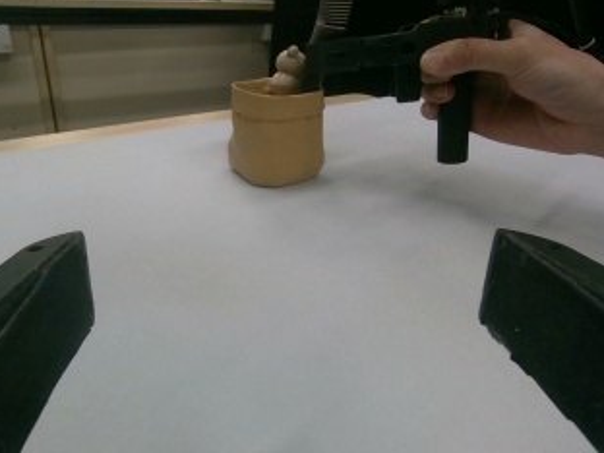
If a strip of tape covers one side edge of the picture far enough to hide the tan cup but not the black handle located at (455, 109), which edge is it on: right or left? Left
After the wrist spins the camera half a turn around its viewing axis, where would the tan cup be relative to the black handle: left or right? Right
